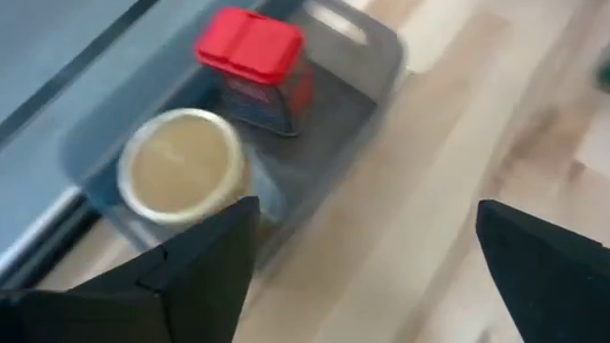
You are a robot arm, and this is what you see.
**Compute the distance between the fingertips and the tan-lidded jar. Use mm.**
117 millimeters

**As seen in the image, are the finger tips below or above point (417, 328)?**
above

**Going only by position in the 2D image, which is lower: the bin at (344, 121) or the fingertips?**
the fingertips

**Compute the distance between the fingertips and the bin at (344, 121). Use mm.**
205 millimeters

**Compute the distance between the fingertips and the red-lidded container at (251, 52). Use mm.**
163 millimeters

